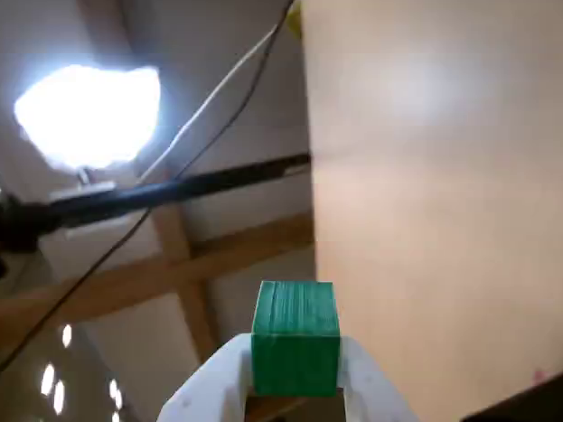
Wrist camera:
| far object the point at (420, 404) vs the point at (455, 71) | the point at (420, 404) |
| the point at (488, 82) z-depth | 21 cm |
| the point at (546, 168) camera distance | 20 cm |
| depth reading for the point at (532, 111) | 20 cm |
